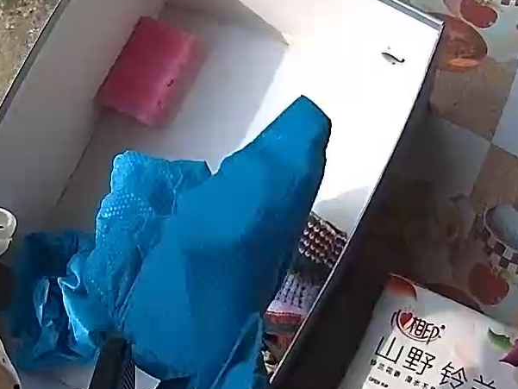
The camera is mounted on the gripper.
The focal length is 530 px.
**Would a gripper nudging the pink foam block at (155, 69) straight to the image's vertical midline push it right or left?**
right

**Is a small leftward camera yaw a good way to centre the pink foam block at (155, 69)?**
yes

